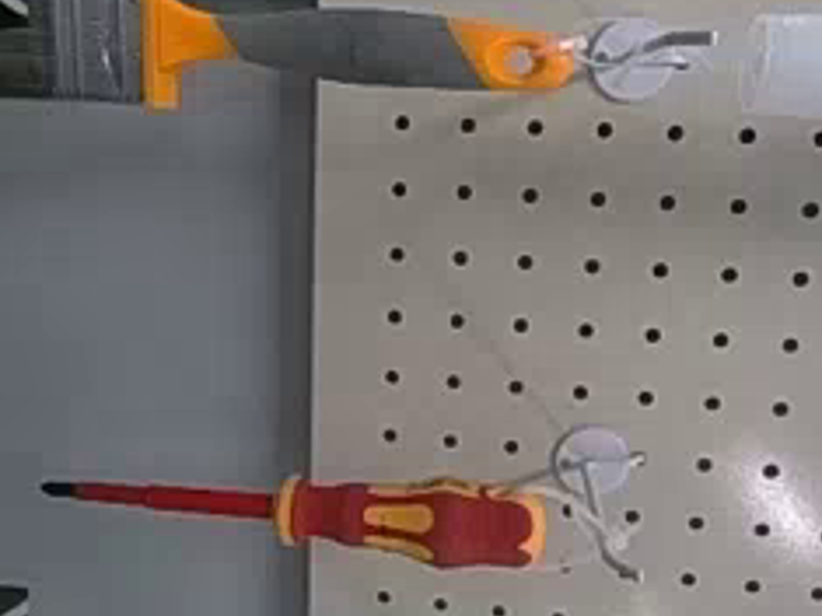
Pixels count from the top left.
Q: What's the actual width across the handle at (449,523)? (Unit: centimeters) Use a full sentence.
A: The span of the handle at (449,523) from edge to edge is 2.5 centimeters.
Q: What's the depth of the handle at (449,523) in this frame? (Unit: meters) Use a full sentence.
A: The handle at (449,523) appears at a camera distance of 0.268 meters.
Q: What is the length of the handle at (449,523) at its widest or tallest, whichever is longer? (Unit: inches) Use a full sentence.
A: From one end to the other, the handle at (449,523) is roughly 3.8 inches.
